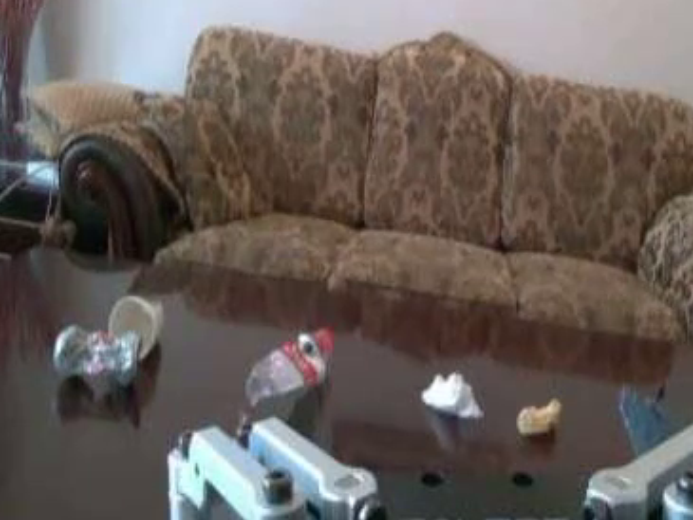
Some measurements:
Between pixel column 242, row 130 and pixel column 439, row 399, how far is it? (Unit: centimetres) Answer: approx. 170 centimetres
Between pixel column 101, row 107 and pixel column 295, row 293, how far is it? (Unit: centimetres) Answer: approx. 137 centimetres
Between pixel column 543, row 25 and pixel column 568, row 232, how far is it? (Unit: centimetres) Answer: approx. 76 centimetres
What is the distance between the camera and pixel column 568, row 232? (Unit: centimetres) Answer: approx. 235 centimetres
